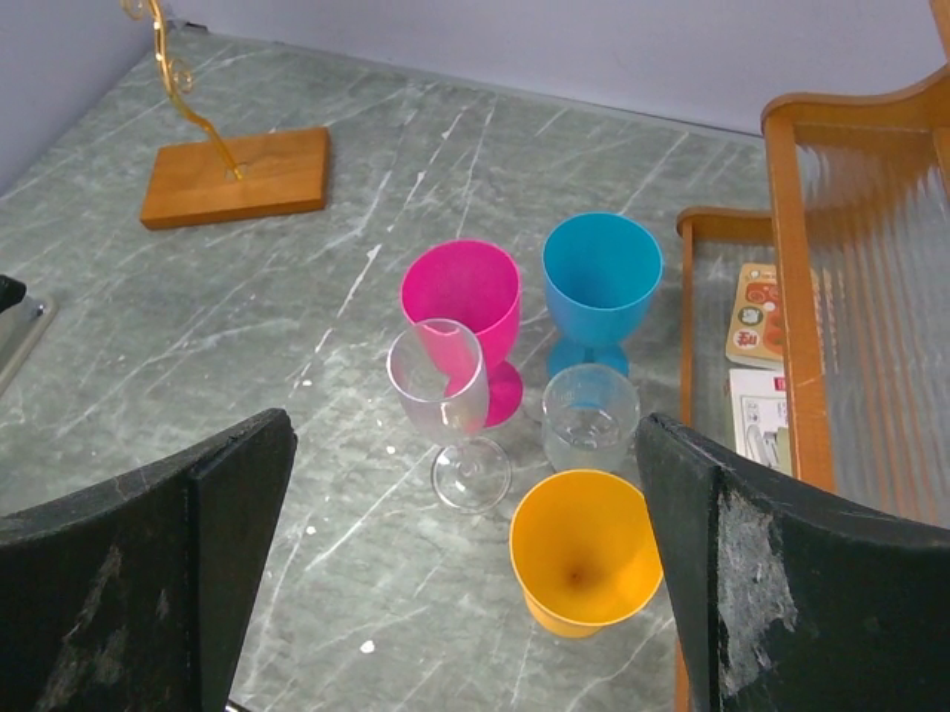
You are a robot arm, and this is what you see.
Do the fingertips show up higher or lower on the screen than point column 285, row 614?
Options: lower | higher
higher
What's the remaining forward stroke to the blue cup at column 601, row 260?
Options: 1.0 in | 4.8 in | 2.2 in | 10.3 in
10.3 in
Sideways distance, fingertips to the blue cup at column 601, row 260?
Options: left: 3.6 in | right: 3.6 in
right: 3.6 in
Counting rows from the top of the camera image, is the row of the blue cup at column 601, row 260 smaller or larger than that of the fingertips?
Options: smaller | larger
smaller
